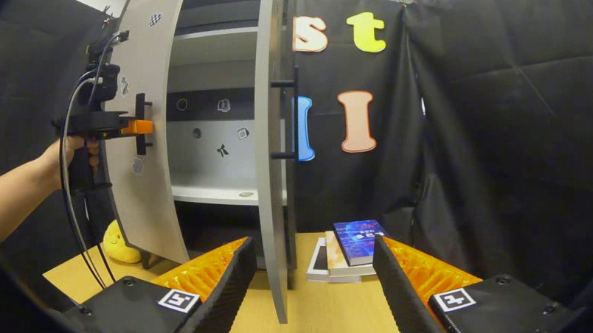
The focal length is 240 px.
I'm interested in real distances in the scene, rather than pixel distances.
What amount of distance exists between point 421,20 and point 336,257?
1000mm

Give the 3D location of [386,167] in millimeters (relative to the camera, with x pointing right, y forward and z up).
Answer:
(353, 884, -10)

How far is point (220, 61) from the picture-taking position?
61.3cm

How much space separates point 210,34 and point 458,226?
97.9 cm

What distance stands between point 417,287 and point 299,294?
2.000ft

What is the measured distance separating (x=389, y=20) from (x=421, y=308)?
1.078 meters

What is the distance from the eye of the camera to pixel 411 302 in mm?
74

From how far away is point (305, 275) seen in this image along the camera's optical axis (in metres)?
0.665

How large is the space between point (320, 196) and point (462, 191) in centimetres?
52.4

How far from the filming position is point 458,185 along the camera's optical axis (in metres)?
0.654

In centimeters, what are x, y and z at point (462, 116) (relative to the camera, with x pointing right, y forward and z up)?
(51.6, 58.5, 16.5)

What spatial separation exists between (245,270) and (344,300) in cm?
56.0

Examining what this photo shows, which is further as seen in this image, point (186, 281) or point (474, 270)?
point (474, 270)

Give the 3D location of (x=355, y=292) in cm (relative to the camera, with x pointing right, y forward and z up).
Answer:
(15.5, 57.2, -41.3)

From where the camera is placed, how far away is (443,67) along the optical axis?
1.983 feet

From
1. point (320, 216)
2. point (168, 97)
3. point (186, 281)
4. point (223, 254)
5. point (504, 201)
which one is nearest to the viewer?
point (186, 281)

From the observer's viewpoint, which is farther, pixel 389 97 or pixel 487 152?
pixel 389 97

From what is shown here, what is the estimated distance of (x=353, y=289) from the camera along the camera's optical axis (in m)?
0.587

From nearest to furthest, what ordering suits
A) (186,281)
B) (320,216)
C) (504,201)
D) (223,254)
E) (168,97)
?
(186,281)
(223,254)
(504,201)
(168,97)
(320,216)

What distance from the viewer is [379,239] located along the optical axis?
0.142 metres

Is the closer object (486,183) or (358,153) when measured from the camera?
(486,183)

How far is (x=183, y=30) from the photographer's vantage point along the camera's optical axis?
1.898 ft

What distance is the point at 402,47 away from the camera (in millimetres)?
775
